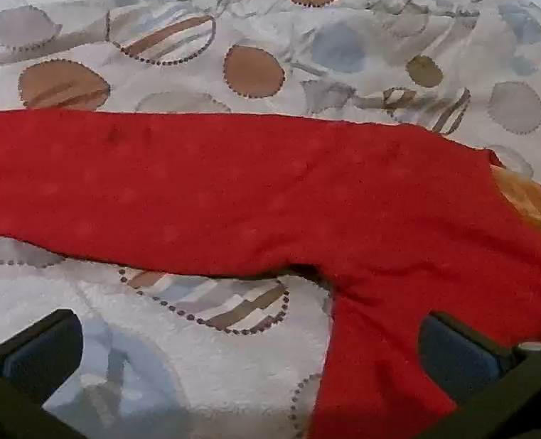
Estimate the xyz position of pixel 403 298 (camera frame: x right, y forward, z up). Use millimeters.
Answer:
(66, 255, -40)

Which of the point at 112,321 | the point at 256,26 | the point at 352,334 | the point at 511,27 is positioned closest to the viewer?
the point at 112,321

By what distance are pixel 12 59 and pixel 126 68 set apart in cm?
8.4

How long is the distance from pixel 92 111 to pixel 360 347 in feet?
0.712

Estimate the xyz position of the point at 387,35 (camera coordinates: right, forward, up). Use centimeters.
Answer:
(10.8, 45.3, 16.7)

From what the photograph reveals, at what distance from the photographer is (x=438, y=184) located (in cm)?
32.3

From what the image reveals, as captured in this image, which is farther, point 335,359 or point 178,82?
point 178,82

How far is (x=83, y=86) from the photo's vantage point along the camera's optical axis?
0.337 metres

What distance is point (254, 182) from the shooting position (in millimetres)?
298

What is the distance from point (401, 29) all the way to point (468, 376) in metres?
0.411

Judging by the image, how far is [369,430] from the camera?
0.652 ft

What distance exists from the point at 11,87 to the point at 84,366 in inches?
8.31

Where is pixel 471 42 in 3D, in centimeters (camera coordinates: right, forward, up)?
(20.0, 47.3, 17.1)

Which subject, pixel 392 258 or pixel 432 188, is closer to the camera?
pixel 392 258

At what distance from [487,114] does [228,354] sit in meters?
0.336

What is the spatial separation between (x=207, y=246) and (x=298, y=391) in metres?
0.085

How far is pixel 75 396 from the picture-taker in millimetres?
188

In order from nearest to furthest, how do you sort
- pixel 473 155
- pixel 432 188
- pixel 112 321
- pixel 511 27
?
pixel 112 321 → pixel 432 188 → pixel 473 155 → pixel 511 27

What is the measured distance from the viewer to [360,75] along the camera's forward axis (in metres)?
0.437

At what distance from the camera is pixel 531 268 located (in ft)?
0.945

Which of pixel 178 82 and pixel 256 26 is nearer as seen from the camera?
pixel 178 82

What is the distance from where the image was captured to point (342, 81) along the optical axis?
42.6 centimetres

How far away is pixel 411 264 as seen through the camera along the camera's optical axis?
0.879 feet
